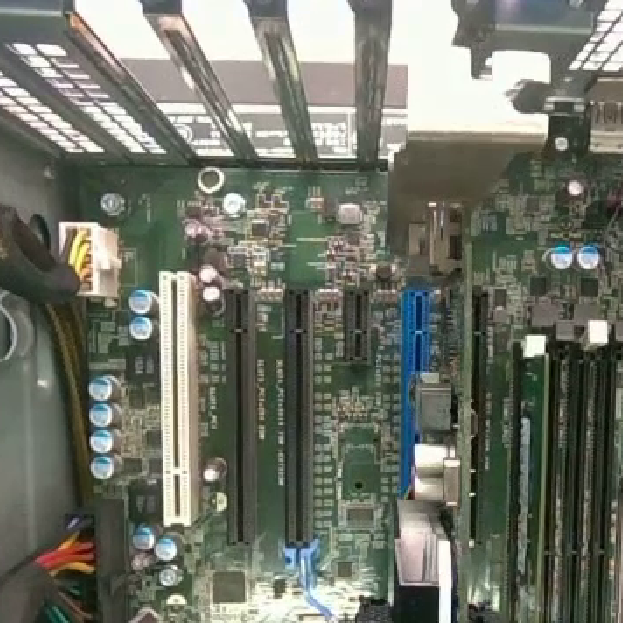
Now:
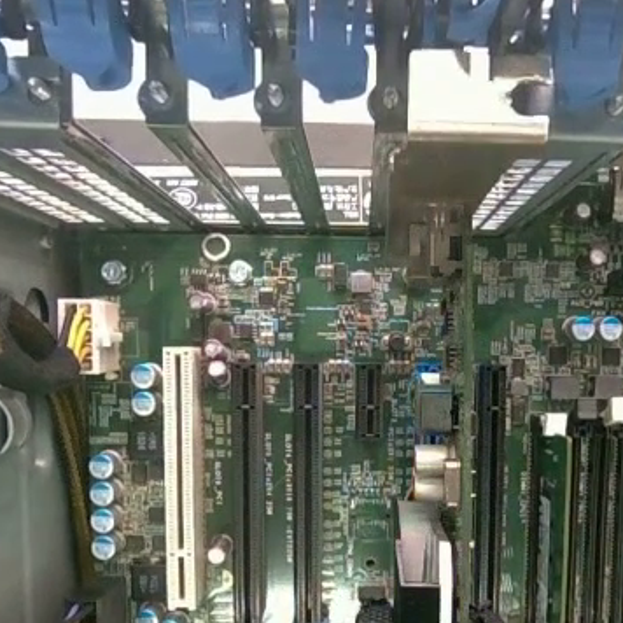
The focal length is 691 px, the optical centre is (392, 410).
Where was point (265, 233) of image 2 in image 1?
[258, 167]
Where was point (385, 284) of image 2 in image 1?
[373, 216]
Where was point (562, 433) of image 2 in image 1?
[541, 352]
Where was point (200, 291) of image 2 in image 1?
[195, 220]
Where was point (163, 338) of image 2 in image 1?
[160, 265]
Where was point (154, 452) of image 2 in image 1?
[152, 376]
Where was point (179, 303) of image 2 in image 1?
[175, 232]
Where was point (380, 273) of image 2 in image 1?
[368, 206]
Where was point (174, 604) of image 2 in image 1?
[170, 521]
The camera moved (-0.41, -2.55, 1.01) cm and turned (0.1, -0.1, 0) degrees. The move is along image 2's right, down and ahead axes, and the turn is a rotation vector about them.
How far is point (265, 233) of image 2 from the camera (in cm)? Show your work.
In image 1: (258, 167)
Lens distortion: small
Corrected for the turn = (258, 167) rotated by (-0.1, 0.1, 0) degrees = (259, 168)
Shift in y = 168 - 233 = -65 px
Pixels from centre = 168 - 410 = -242 px
Depth = (focal length · move down - pixels from centre · move ahead) / shift = (691 · (-2.55) - (-242) · 1.01) / (-65) = (-1762.05 - (-244.42)) / (-65) = -1517.63 / (-65) = 23.3 cm
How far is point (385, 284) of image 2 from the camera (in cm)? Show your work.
In image 1: (373, 216)
Lens distortion: small
Corrected for the turn = (373, 216) rotated by (-0.1, 0.1, 0) degrees = (374, 217)
Shift in y = 217 - 284 = -67 px
Pixels from centre = 217 - 410 = -193 px
Depth = (focal length · move down - pixels from centre · move ahead) / shift = (691 · (-2.55) - (-193) · 1.01) / (-67) = (-1762.05 - (-194.93)) / (-67) = -1567.12 / (-67) = 23.4 cm
